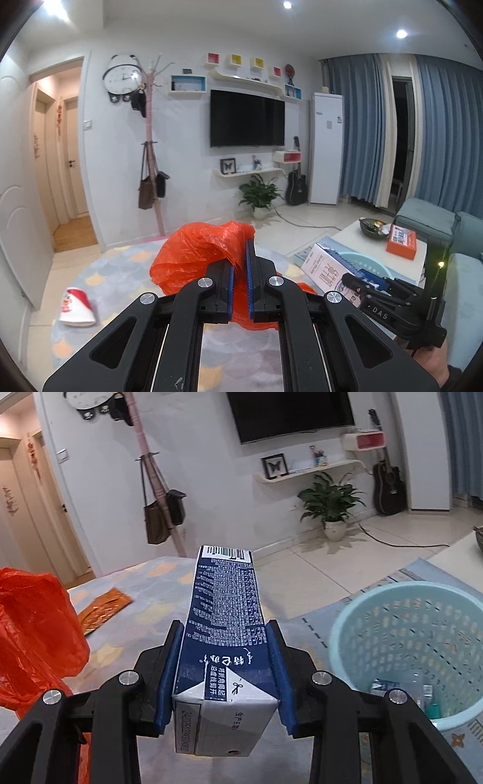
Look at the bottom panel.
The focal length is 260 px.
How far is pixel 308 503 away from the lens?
186.7 cm

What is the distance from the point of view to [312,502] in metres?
1.847

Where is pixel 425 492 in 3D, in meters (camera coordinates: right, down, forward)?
(1.727, -0.834, 1.854)

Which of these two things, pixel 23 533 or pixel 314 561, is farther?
pixel 23 533

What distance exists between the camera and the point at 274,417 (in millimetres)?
1555

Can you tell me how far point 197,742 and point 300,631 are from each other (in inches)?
8.09

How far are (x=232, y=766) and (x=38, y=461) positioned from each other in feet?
11.873

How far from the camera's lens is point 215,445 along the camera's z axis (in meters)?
1.596

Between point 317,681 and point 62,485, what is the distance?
6.488 feet

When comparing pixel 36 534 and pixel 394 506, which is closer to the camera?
pixel 394 506

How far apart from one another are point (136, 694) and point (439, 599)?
43.4 cm

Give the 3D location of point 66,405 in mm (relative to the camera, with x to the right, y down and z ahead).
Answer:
(-1191, -1226, 1144)

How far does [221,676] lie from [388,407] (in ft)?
9.224

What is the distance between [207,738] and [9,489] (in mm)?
3354

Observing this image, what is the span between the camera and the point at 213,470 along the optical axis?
167.4cm

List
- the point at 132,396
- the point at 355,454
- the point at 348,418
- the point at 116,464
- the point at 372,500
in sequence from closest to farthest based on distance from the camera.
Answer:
1. the point at 132,396
2. the point at 116,464
3. the point at 348,418
4. the point at 355,454
5. the point at 372,500

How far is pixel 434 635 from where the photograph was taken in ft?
1.168

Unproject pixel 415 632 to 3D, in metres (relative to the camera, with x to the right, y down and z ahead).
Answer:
(0.307, 0.084, 0.383)

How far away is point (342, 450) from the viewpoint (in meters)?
1.865

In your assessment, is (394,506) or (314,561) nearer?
(314,561)

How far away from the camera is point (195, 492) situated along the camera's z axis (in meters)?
1.707

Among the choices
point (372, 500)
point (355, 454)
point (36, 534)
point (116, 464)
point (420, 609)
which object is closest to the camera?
point (420, 609)

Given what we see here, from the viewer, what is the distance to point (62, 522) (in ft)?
8.865
